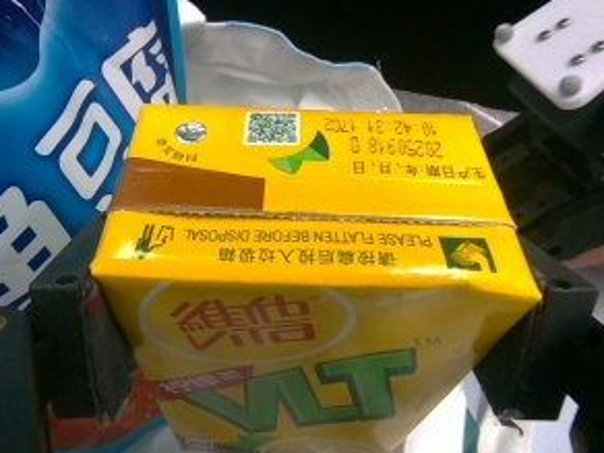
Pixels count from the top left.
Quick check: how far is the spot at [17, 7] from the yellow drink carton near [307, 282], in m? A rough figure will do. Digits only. 0.10
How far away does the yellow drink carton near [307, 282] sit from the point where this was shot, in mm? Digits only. 61
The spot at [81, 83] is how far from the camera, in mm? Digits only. 123
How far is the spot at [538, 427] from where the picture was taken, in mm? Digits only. 225
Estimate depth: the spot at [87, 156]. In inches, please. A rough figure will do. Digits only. 5
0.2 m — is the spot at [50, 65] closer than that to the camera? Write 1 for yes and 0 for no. 1
